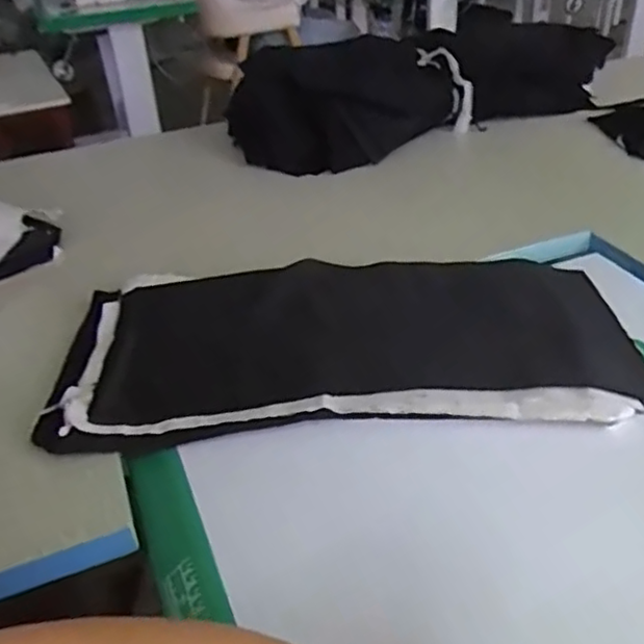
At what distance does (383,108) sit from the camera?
3.339 ft

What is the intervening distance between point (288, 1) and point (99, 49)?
74.0 cm

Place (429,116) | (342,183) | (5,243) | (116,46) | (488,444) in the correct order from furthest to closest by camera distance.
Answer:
(116,46)
(429,116)
(342,183)
(5,243)
(488,444)

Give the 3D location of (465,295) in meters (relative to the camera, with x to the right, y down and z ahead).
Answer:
(0.136, -0.024, 0.630)

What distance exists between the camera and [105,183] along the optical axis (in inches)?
49.75

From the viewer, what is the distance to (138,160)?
4.147 feet

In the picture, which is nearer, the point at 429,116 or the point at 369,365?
the point at 369,365

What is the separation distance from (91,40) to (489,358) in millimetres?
2413

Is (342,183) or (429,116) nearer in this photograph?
(342,183)

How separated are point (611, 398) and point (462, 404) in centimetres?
11.8

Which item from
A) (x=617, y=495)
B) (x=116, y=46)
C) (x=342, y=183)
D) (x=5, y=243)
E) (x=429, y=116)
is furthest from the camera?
(x=116, y=46)

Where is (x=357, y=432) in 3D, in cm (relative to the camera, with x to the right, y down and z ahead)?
(2.8, 8.8, 53.1)

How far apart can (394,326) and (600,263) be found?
0.951 ft

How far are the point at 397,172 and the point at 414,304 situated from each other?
39.4 centimetres

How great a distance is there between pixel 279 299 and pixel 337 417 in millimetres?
140

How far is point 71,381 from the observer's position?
567mm

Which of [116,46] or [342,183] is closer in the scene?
[342,183]

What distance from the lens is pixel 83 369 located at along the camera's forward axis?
22.85 inches

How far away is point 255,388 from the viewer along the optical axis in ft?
1.82

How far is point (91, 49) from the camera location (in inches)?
101.86

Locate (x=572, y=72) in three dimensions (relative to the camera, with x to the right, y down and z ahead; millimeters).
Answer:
(440, -438, 1171)

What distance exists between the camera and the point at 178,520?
0.51m

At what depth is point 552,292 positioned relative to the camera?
624mm
